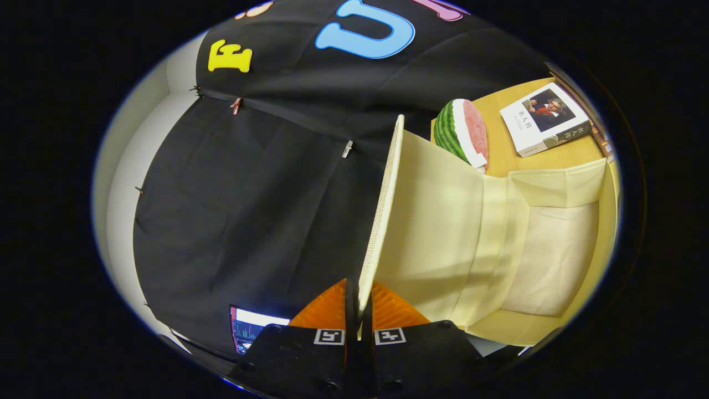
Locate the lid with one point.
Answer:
(383, 210)

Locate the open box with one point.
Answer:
(554, 249)

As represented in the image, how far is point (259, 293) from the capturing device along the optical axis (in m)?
0.740

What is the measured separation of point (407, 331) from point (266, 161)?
0.990 m

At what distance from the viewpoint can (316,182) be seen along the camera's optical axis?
93.3 cm

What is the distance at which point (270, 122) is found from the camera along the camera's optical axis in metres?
0.849

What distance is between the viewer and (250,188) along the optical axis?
2.636ft

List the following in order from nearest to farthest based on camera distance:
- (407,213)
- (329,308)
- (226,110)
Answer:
(329,308) → (407,213) → (226,110)

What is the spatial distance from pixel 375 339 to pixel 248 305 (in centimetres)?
102.6

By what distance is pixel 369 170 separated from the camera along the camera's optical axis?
1030 mm

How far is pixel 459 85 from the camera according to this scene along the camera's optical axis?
18.12 inches

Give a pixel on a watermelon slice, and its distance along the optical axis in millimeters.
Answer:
(461, 133), 369 millimeters

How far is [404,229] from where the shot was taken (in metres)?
0.174

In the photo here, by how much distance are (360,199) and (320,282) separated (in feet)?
1.839

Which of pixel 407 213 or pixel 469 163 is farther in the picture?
pixel 469 163

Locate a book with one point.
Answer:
(545,119)

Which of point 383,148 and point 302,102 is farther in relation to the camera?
point 383,148

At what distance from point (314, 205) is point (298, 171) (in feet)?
0.735

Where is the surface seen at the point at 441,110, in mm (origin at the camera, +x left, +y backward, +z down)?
(-359, -631, -485)

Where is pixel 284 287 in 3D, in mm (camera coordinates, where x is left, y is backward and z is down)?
(384, -800, 483)

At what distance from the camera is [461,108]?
369mm
